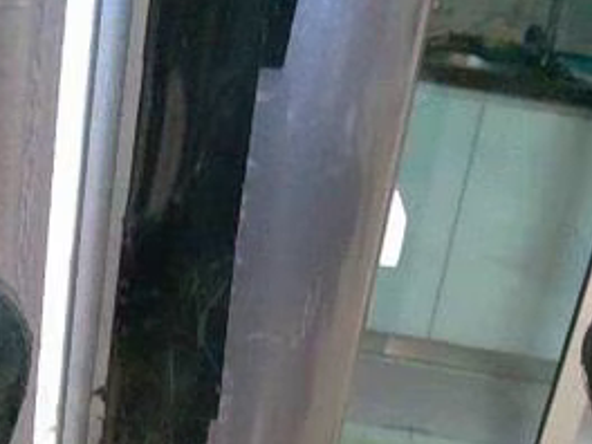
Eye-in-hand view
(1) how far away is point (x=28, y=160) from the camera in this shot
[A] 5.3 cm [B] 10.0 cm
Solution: B
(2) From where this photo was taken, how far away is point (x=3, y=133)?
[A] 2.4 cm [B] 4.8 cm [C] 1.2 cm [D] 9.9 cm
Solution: D
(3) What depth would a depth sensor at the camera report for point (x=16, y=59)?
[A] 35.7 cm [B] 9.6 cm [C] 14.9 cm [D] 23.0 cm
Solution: B
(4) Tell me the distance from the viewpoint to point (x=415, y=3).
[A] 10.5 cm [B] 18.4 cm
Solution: A
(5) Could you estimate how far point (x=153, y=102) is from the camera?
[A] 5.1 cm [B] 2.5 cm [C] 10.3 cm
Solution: C
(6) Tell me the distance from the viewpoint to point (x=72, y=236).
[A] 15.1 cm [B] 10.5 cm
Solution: B
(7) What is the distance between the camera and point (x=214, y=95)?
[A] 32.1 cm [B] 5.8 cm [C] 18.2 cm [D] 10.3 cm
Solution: D
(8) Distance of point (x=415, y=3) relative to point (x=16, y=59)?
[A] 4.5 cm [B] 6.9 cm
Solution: A
